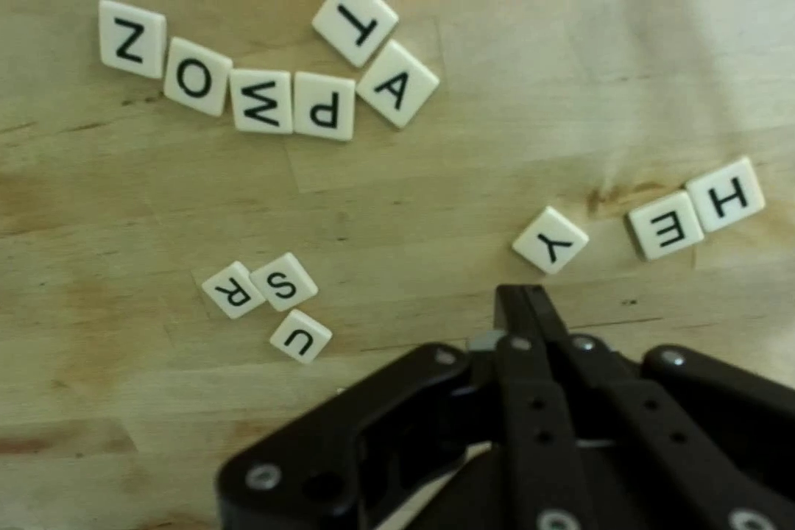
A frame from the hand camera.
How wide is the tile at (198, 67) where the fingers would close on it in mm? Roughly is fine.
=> 19 millimeters
